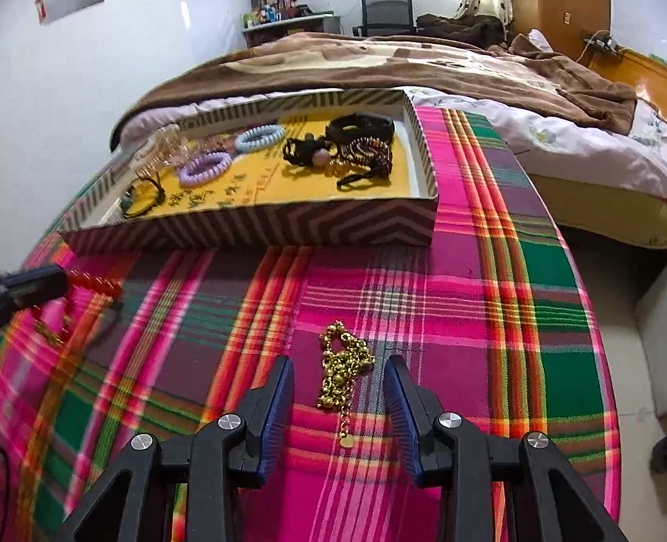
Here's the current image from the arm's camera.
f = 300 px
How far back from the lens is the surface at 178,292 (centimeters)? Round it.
17
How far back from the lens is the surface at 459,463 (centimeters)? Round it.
6
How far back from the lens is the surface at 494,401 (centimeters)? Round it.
11
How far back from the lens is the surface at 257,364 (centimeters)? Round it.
13
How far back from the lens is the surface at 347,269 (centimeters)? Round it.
17
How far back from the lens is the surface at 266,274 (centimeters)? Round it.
17
